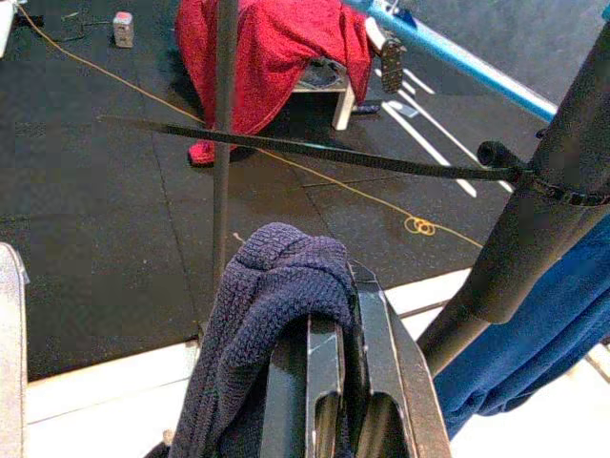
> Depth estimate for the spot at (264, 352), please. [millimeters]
~74 mm.
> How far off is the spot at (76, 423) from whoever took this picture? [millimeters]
~759 mm.
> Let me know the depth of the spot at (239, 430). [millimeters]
~87 mm.
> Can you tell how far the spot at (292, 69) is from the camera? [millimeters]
~1213 mm.
